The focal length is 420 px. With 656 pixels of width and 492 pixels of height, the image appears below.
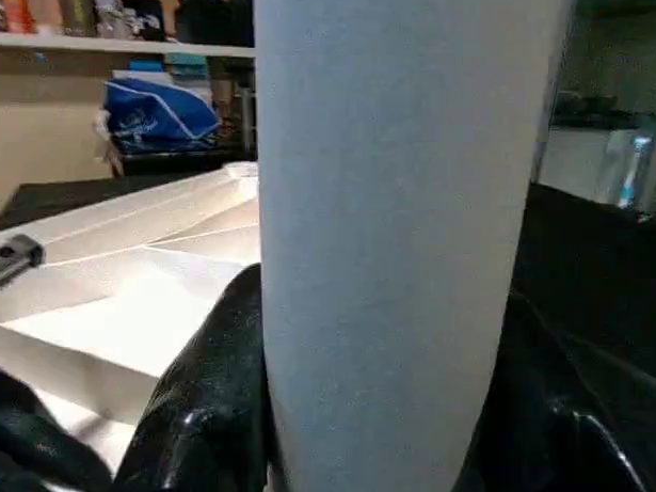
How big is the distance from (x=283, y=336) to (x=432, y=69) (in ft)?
0.14

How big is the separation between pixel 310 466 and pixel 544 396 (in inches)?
1.55

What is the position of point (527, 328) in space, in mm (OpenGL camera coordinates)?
(36, -15, -76)

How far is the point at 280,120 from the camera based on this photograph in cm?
5.8

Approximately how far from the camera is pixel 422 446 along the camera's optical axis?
67mm

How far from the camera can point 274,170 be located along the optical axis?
6.1 centimetres

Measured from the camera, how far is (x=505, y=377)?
0.232ft

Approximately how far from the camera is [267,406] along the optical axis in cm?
7.2

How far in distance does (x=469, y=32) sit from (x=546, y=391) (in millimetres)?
52

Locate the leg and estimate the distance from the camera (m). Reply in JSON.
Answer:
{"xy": [400, 233], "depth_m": 0.055}

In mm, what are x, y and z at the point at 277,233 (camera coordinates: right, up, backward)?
(-8, 2, -63)

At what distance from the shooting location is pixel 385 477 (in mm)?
68

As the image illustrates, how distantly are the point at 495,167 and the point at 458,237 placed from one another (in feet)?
0.03

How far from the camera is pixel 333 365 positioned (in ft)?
0.20

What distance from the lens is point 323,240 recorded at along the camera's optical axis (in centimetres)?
5.8

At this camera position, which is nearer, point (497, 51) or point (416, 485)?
point (497, 51)
